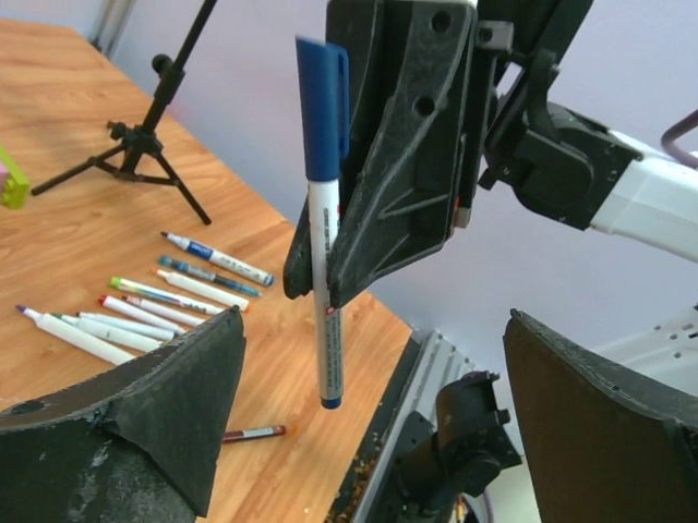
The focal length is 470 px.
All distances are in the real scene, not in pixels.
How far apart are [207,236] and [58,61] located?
0.333 meters

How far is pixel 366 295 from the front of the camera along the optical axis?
2.364 feet

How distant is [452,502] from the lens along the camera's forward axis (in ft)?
1.562

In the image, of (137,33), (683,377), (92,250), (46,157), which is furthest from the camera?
(137,33)

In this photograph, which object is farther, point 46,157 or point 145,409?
point 46,157

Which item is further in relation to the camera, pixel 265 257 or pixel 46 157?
pixel 265 257

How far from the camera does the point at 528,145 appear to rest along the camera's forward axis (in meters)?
0.257

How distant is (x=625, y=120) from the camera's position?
22.98 inches

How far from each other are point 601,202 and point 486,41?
0.146m

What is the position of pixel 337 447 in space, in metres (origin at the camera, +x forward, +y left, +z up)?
(0.478, 0.011, -0.189)

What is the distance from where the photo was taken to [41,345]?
378 millimetres

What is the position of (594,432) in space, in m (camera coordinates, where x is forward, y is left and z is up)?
(0.086, -0.047, -0.032)

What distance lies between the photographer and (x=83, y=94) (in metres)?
0.649

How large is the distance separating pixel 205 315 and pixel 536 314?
19.05 inches

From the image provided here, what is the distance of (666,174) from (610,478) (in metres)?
0.259

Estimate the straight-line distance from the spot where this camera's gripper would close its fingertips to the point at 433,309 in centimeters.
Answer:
63.1

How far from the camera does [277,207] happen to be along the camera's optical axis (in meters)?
0.797

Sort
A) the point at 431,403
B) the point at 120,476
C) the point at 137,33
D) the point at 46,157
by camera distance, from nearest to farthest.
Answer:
the point at 120,476
the point at 46,157
the point at 431,403
the point at 137,33

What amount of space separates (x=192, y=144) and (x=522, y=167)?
577 millimetres

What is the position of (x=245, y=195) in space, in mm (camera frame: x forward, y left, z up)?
(714, 152, 98)

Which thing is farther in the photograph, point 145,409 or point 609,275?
point 609,275

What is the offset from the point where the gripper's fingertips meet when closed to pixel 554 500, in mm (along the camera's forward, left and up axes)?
(-45, -39, -36)

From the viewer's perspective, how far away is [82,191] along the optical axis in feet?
1.708

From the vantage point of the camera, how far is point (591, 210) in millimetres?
282

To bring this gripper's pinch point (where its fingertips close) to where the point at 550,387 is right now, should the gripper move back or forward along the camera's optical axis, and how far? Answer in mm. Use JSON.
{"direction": "back", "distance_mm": 42}

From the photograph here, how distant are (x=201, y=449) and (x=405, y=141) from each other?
120 mm

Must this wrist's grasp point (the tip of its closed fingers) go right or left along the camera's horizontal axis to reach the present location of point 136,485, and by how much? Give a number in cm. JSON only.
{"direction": "left", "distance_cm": 4.6}
